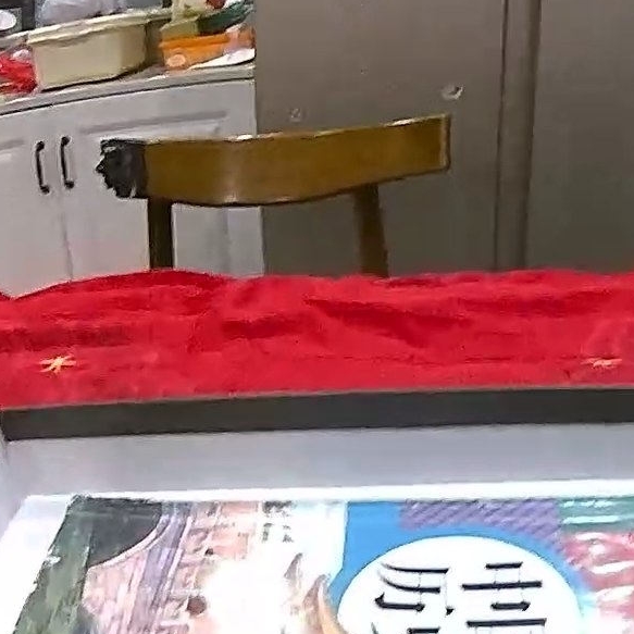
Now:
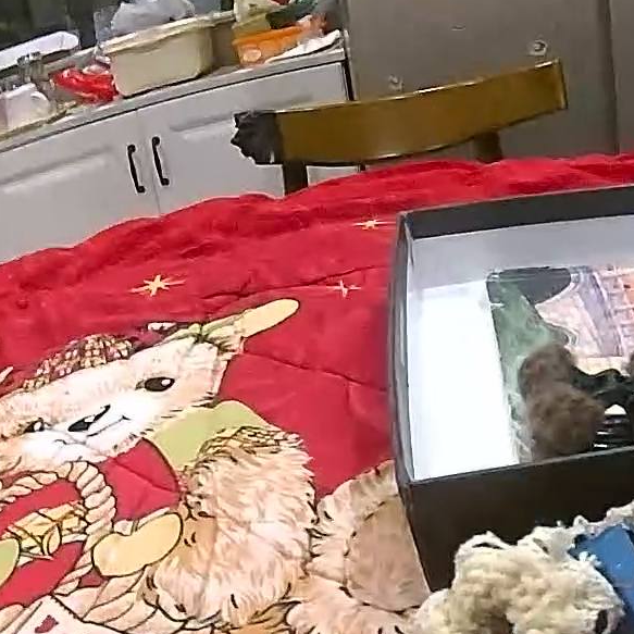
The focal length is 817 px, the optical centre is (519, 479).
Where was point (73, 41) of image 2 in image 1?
[11, 22]
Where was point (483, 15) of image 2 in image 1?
[397, 50]
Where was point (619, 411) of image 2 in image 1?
out of view
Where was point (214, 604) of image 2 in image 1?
out of view
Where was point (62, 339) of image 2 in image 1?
out of view
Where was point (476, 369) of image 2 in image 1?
out of view
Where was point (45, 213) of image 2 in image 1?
out of view
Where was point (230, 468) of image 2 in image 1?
out of view
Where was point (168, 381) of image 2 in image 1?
out of view
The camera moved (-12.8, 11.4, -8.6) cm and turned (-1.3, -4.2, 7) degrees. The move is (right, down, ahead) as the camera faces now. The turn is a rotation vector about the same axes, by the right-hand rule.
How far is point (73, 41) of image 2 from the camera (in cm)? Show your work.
Same point in image 1: (11, 22)
Lens distortion: too large to triangulate
Depth: about 160.7 cm
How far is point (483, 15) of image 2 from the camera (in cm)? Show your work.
Same point in image 1: (397, 50)
Lens distortion: too large to triangulate
Depth: about 122.5 cm
